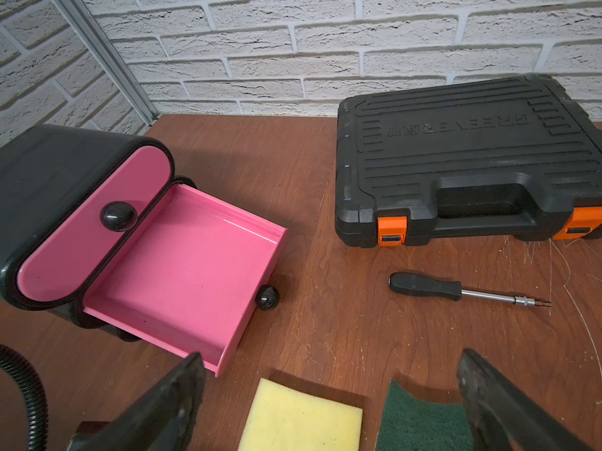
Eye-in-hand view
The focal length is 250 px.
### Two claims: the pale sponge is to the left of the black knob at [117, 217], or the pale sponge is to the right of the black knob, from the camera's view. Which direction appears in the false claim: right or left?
Left

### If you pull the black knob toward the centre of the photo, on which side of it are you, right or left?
Right

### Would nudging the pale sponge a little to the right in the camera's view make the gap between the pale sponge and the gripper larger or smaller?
Smaller

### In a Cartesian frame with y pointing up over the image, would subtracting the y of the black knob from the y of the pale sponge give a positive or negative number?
Negative

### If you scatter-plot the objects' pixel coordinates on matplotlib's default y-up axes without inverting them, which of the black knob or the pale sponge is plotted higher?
The pale sponge

